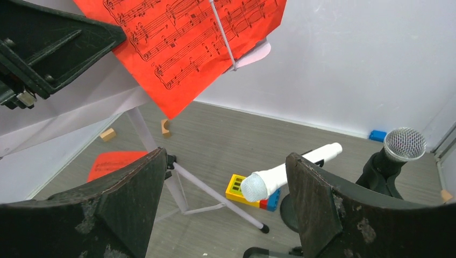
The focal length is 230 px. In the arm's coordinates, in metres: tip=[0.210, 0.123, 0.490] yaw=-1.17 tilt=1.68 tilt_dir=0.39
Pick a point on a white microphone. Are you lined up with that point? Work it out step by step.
White microphone: pixel (265, 181)
Where the gripper would land if lowered straight down: below the picture
Gap right in the picture ~ 0.038 m
Gap up in the picture ~ 0.121 m
Picture right, in the arm's axes = (cos(yaw), sin(yaw)) = (cos(-1.17), sin(-1.17)) = (0.390, -0.921)
Picture up, in the arm's axes = (-sin(yaw), cos(yaw)) = (0.921, 0.390)
Move = gap right * picture right + gap up * picture up = 0.038 * (0.390, -0.921) + 0.121 * (0.921, 0.390) = (0.126, 0.012) m
Target = tip + move = (0.210, 0.123) + (0.126, 0.012) = (0.336, 0.135) m
Distance to move = sqrt(0.126**2 + 0.012**2) = 0.127 m
Lined up (within 0.02 m)? 0.127 >= 0.02, so no
